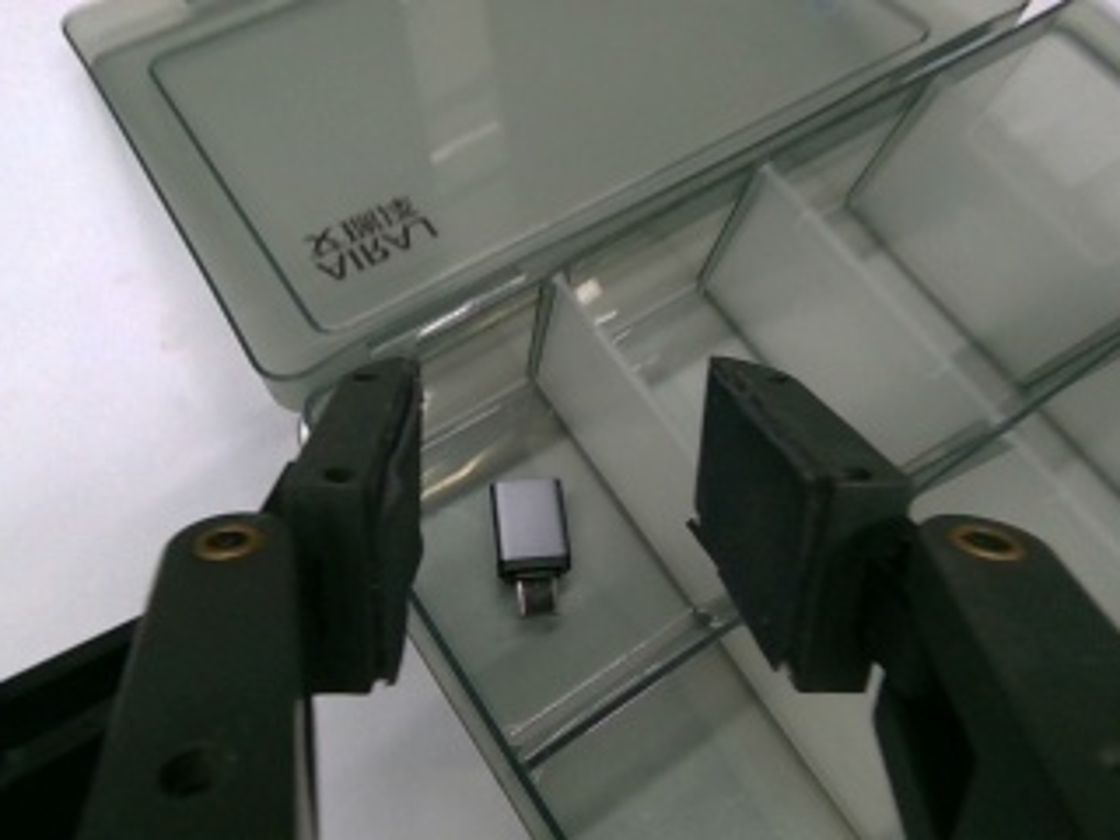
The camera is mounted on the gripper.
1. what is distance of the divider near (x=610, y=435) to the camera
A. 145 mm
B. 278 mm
A
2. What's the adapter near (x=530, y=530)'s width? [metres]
0.014 m
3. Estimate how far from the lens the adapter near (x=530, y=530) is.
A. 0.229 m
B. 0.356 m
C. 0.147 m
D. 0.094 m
C
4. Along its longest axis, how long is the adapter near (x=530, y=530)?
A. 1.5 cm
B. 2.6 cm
B
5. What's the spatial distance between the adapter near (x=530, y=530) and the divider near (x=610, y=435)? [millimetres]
24 mm
